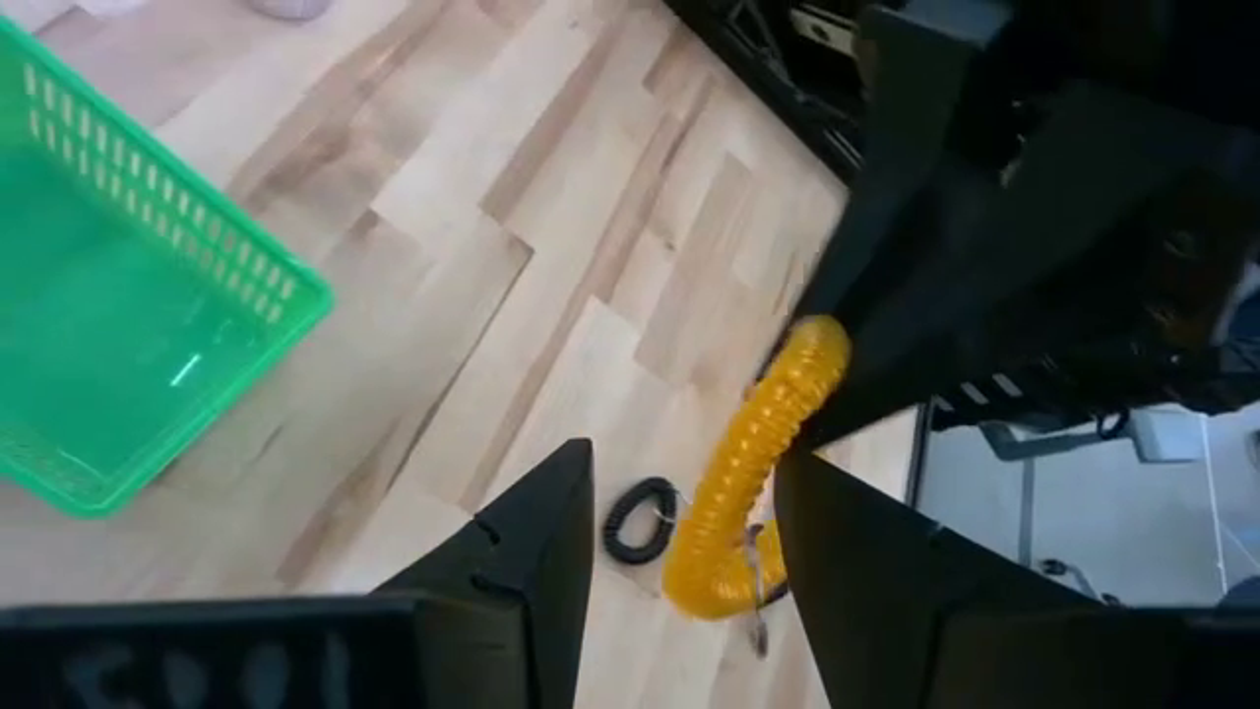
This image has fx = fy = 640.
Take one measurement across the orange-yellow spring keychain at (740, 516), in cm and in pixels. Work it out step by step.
Real size ≈ 6.5 cm
Endpoints: (710, 620), (796, 325)
Apparent size = √((796 - 710)² + (620 - 325)²) = 307 px
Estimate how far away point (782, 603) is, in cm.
42.1
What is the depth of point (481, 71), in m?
0.402
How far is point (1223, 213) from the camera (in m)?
0.089
